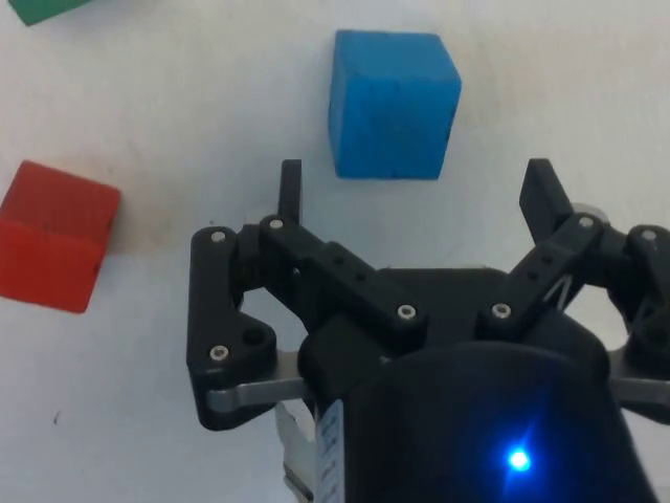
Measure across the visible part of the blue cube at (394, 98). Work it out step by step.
Real span ≈ 6.5 cm
Edges: (391, 178), (398, 34)
Span in the image = √((398 - 391)² + (178 - 34)²) = 144 px
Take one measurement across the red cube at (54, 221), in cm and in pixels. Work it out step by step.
Real span ≈ 6.7 cm
Edges: (30, 303), (69, 174)
Span in the image = √((69 - 30)² + (303 - 174)²) = 135 px
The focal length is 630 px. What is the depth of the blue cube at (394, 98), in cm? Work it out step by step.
Depth = focal length × real span / span in the image = 630 × 6.5 / 144 = 28.4 cm
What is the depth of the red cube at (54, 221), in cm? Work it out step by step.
Depth = focal length × real span / span in the image = 630 × 6.7 / 135 = 31.3 cm
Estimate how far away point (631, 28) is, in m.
0.311
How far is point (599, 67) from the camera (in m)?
0.323
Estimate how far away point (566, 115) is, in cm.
33.9
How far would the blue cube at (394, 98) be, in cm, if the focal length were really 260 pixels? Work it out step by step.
Depth = focal length × real span / span in the image = 260 × 6.5 / 144 = 11.7 cm
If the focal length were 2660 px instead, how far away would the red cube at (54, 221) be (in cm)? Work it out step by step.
Depth = focal length × real span / span in the image = 2660 × 6.7 / 135 = 132.0 cm
